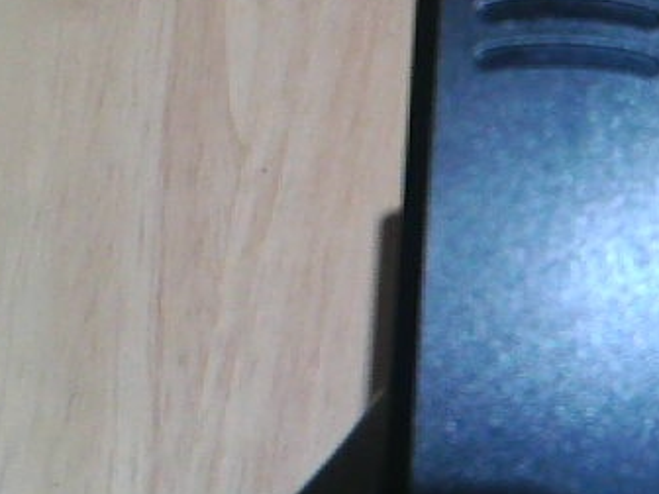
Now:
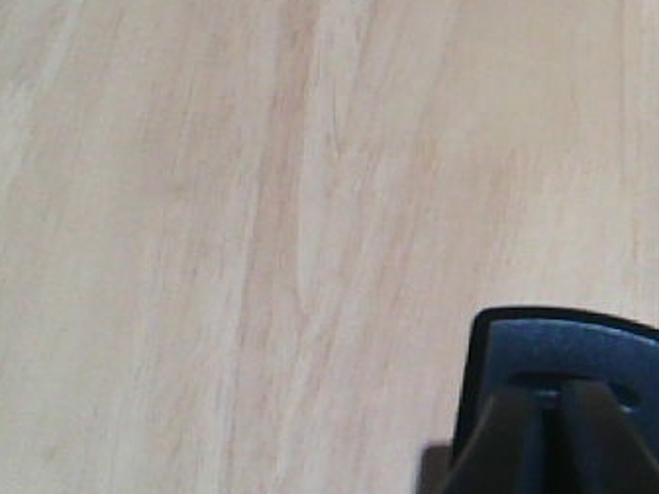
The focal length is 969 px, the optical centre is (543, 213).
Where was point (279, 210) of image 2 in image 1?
[203, 25]
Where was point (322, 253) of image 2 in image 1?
[260, 72]
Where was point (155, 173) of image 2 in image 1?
out of view
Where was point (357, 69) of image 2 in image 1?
out of view
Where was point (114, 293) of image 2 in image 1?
[0, 130]
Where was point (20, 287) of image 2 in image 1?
out of view
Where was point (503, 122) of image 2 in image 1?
out of view
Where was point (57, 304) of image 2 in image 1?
out of view
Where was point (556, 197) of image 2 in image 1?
out of view
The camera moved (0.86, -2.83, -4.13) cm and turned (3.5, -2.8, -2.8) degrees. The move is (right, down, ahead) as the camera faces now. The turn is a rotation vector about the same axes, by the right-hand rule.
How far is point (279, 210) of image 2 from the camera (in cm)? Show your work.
Same point in image 1: (203, 25)
Lens distortion: small
Without the rotation = (203, 25) rotated by (-3.5, 2.8, 2.8) degrees = (266, 73)
Disparity in y = 73 - 210 = -137 px
Pixels from centre = 73 - 213 = -140 px
Depth = (focal length * move down - pixels from centre * move ahead) / disparity = (969 * (-2.83) - (-140) * (-4.13)) / (-137) = (-2742.27 - 578.2) / (-137) = -3320.47 / (-137) = 24.2 cm
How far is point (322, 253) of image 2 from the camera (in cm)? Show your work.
Same point in image 1: (260, 72)
Lens distortion: small
Without the rotation = (260, 72) rotated by (-3.5, 2.8, 2.8) degrees = (318, 121)
Disparity in y = 121 - 253 = -132 px
Pixels from centre = 121 - 213 = -92 px
Depth = (focal length * move down - pixels from centre * move ahead) / disparity = (969 * (-2.83) - (-92) * (-4.13)) / (-132) = (-2742.27 - 379.96) / (-132) = -3122.23 / (-132) = 23.7 cm
